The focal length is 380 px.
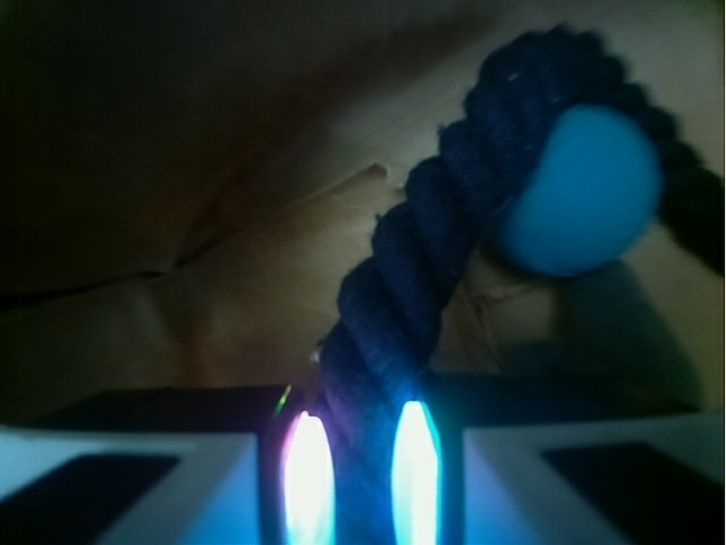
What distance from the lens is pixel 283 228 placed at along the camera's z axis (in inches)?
5.06

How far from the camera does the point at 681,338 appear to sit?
9.7 cm

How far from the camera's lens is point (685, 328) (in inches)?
3.80

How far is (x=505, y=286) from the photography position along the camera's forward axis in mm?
113

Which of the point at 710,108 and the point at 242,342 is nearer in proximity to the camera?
the point at 710,108

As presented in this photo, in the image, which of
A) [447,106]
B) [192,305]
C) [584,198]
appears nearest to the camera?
[584,198]

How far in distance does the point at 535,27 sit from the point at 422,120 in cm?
4.0

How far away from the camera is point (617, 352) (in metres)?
0.10

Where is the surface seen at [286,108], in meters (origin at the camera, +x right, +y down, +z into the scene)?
(-0.017, -0.050, 0.109)

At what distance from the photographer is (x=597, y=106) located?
8.2 centimetres

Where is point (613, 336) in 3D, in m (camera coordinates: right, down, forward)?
(0.078, 0.017, 0.104)

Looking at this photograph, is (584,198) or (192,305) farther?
(192,305)

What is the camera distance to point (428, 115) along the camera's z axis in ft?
0.36

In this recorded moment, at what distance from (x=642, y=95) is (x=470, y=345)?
80 millimetres

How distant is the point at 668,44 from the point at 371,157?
0.09 metres

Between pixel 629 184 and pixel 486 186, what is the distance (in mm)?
31

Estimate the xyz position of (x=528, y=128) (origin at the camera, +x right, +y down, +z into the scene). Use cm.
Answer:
(4.0, -3.3, 8.0)

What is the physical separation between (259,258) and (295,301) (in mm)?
20

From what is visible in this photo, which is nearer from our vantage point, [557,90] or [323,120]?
[557,90]

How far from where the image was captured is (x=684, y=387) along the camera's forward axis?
0.318 ft

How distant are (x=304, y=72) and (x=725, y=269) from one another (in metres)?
0.13

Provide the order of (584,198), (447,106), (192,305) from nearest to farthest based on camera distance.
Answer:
1. (584,198)
2. (447,106)
3. (192,305)

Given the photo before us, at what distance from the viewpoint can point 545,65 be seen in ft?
0.27
